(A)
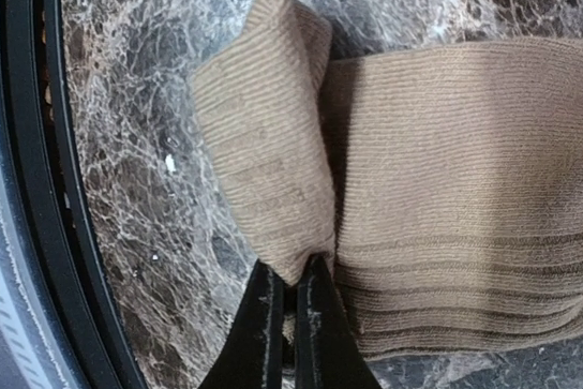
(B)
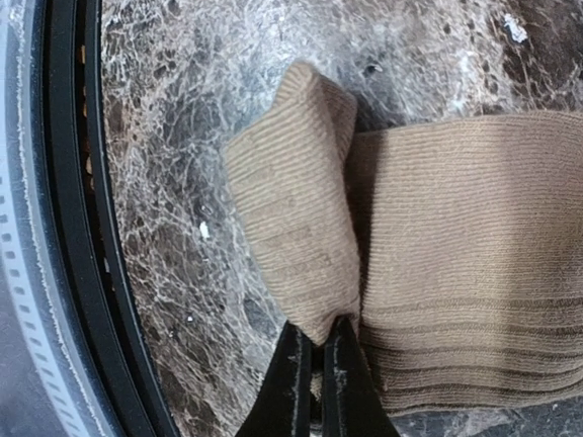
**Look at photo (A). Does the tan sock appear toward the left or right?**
right

